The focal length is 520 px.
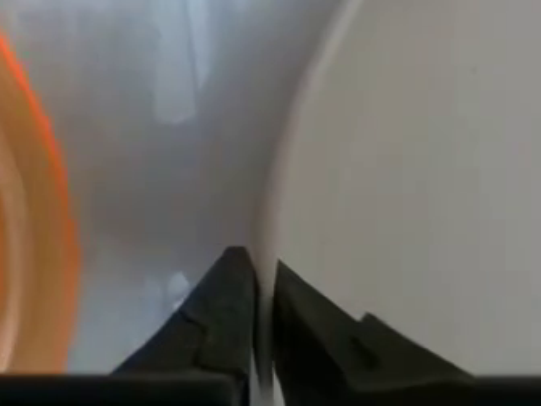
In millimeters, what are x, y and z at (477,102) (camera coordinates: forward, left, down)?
(135, -50, -25)

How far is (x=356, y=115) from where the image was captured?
124 millimetres

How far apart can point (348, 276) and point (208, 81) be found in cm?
5.8

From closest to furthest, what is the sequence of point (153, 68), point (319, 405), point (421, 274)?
point (319, 405)
point (153, 68)
point (421, 274)

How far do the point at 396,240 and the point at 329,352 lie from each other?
0.072m

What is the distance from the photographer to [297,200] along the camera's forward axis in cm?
12.4

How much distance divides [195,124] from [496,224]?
8.3cm

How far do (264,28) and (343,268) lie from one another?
0.059 metres

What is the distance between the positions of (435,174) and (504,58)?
33mm

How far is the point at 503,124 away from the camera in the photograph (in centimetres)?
13.9

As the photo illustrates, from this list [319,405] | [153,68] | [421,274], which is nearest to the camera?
[319,405]

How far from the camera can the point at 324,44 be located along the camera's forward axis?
0.119 metres

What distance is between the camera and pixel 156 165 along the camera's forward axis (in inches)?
4.44

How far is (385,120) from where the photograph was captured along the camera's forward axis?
12.7 cm

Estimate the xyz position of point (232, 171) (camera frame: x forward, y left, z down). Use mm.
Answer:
(119, 9, -7)

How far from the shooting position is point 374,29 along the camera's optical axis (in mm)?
121

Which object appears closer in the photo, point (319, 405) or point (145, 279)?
point (319, 405)

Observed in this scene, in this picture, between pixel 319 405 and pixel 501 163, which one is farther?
pixel 501 163

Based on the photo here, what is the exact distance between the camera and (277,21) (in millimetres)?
115

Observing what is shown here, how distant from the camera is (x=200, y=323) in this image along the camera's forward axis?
0.073 metres

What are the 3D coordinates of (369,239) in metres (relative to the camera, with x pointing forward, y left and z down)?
(0.132, -0.023, 0.009)
